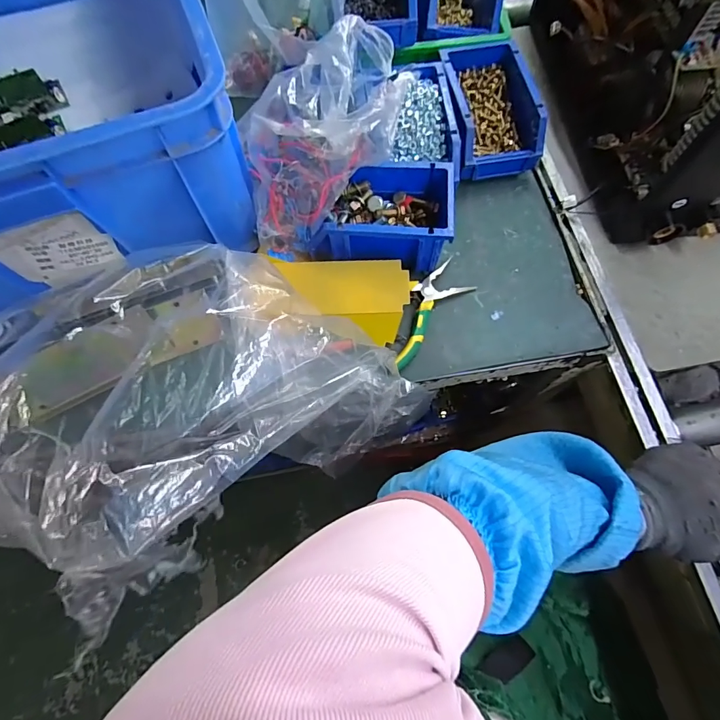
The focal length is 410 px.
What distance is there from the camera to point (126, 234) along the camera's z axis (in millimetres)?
411

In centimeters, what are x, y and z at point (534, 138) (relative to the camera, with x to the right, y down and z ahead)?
(21.2, -27.1, 50.4)

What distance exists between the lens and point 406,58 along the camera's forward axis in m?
0.556

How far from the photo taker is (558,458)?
40.3 centimetres

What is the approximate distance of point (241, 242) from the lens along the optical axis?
0.489 meters

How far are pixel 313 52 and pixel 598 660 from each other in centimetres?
77.9

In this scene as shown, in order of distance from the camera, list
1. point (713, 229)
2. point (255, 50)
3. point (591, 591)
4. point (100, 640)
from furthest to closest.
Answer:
point (255, 50) → point (591, 591) → point (713, 229) → point (100, 640)

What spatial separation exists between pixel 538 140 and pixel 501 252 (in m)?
0.139

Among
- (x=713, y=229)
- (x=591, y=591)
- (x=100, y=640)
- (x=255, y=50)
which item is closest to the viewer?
(x=100, y=640)

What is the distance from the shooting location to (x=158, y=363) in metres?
0.456

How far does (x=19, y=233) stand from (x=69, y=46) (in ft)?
1.520

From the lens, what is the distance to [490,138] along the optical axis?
0.519m

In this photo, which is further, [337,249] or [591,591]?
[591,591]

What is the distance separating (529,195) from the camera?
528 millimetres

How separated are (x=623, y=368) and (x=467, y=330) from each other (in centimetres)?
17.8

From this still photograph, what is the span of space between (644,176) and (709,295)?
17.0cm

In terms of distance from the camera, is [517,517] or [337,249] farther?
[337,249]

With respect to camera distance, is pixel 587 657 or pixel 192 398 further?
pixel 587 657

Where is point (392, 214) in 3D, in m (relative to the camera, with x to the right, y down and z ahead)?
(0.037, -0.167, 0.473)

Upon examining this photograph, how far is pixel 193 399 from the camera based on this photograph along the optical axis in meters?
0.441

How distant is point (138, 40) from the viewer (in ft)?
2.034

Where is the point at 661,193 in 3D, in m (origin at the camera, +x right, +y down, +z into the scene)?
(0.331, -0.183, 0.454)

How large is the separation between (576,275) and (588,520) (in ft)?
0.929
